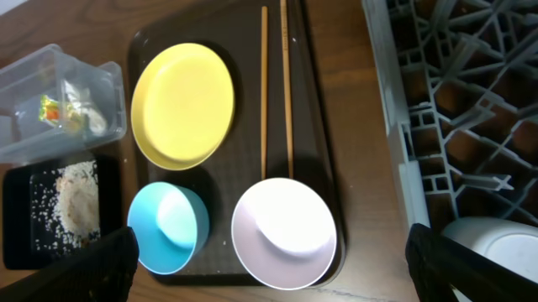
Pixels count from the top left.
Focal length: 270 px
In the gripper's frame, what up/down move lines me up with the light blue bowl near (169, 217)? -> 19.1 cm down.
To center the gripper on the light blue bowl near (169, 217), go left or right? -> left
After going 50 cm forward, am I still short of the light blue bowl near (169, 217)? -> No.
